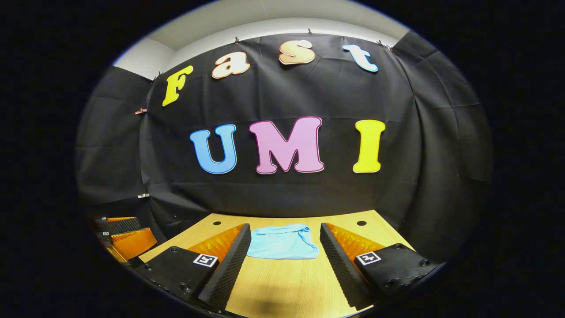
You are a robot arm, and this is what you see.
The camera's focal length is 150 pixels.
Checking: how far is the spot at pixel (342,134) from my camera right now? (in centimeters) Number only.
63.6

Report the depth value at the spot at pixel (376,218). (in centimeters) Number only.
61.9

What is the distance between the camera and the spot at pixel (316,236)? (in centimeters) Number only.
58.0

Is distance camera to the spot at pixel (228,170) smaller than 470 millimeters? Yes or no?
no

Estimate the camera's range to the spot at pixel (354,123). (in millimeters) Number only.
616

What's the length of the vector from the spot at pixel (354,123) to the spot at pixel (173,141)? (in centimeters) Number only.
103.8

